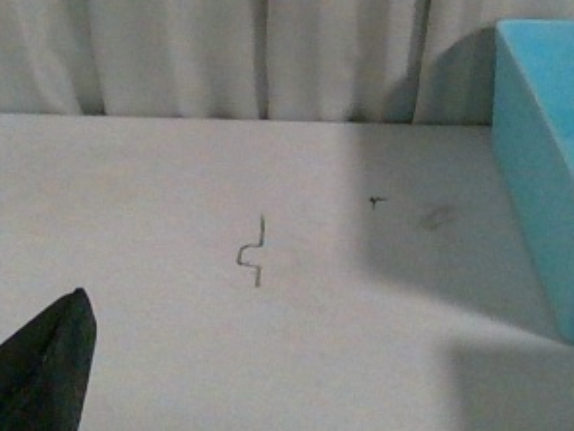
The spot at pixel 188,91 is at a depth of 61.5 cm.
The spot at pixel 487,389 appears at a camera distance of 41.3 cm.
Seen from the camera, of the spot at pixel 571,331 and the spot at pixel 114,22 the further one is the spot at pixel 114,22.
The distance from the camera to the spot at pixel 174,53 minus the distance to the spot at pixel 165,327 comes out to 13.7 cm.
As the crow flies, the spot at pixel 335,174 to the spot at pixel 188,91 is 14.1 cm.
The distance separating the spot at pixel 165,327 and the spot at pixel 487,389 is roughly 18.2 cm.
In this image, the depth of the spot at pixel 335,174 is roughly 57.0 cm.
